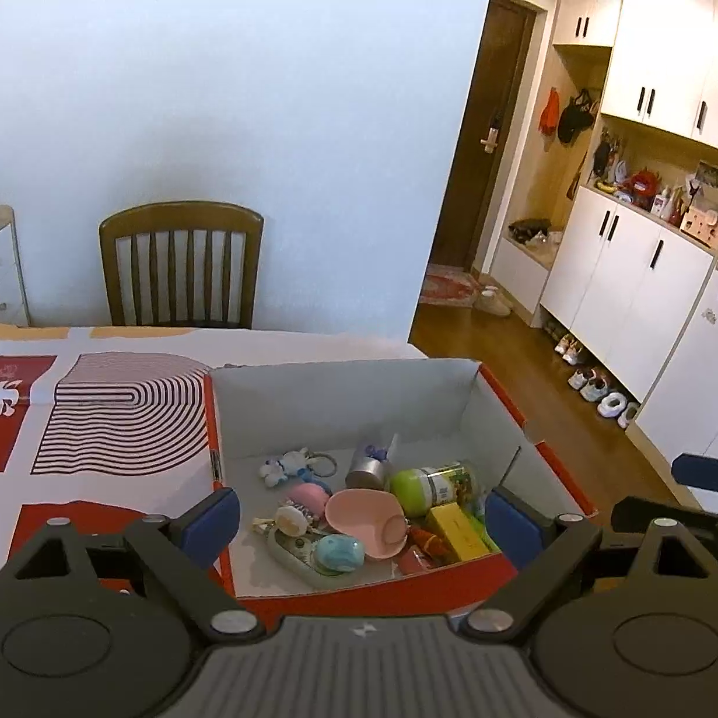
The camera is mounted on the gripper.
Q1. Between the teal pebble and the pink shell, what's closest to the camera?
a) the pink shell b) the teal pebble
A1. b

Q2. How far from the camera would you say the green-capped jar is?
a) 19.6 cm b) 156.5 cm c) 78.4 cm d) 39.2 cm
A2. d

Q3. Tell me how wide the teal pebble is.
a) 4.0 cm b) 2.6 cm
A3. a

